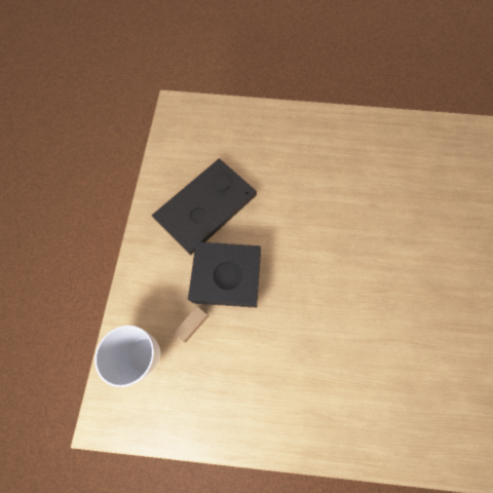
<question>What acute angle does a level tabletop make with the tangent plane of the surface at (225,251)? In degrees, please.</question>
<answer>0°.</answer>
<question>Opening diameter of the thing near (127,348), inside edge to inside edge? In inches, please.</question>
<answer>3.3 inches.</answer>
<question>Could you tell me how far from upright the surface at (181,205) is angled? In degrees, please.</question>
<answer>90°.</answer>
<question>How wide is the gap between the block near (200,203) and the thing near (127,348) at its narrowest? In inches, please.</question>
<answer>6.4 inches.</answer>
